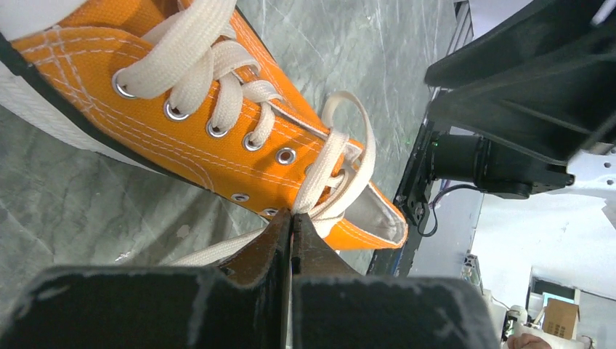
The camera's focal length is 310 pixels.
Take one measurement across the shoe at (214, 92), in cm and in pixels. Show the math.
Physical size ≈ 7.4 cm
Edges: (181, 179), (244, 19)
Size in pixels = √((244 − 181)² + (179 − 19)²) = 172 px
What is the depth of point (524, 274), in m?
2.065
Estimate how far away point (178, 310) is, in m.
0.031
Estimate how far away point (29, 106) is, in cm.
9.3
